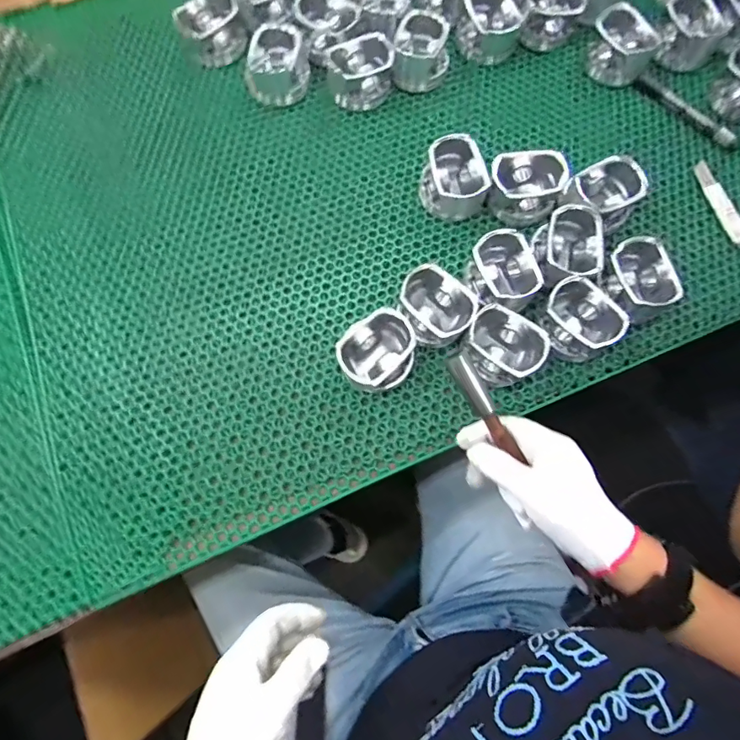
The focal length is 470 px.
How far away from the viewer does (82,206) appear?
534 millimetres

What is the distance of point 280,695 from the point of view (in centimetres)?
32.7

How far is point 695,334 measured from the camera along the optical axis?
19.55 inches

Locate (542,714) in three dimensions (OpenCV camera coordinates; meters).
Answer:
(0.086, 0.173, 0.235)

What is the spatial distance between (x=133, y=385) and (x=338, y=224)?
278 mm

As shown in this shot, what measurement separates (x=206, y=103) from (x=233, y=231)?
7.09 inches

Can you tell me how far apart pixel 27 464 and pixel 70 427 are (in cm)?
5.1

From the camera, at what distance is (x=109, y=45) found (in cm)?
60.4

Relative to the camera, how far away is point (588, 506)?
371 mm

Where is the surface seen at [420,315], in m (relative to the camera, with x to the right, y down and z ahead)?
(0.050, -0.053, 0.457)

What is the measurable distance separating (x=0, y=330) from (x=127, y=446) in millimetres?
194

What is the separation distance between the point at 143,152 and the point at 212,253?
0.538 ft

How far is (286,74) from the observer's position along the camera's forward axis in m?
0.54

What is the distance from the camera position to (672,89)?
571mm

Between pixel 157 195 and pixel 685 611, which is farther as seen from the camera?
pixel 157 195

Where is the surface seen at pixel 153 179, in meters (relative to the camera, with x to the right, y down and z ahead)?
(-0.252, -0.223, 0.548)

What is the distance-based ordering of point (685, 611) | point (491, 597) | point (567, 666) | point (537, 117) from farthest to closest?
point (537, 117) → point (491, 597) → point (685, 611) → point (567, 666)

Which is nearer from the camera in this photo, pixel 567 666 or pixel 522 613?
pixel 567 666

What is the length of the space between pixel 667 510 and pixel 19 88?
1.00 m

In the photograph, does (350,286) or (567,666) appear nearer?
(567,666)

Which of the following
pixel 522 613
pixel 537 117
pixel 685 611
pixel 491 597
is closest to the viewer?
pixel 685 611

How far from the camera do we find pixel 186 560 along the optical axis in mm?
440

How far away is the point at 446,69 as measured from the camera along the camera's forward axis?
57.9 centimetres
